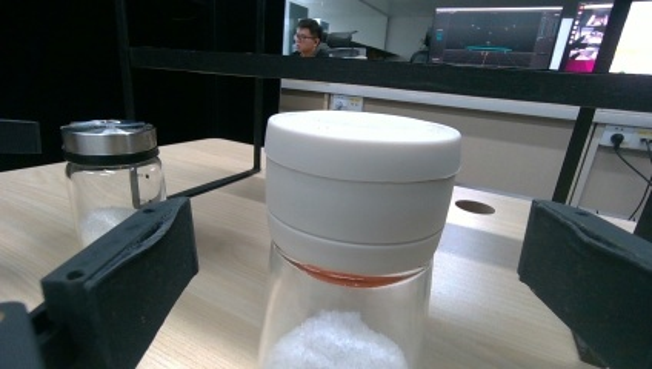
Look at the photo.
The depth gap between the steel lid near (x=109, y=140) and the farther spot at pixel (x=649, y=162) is 109.3 cm.
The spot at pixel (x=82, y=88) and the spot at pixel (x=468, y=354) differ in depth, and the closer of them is the spot at pixel (x=468, y=354).
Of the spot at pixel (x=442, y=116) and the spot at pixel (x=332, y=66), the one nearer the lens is the spot at pixel (x=332, y=66).
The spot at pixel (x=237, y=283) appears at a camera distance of 24.9 cm.
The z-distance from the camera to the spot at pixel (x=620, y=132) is 131.7 cm.
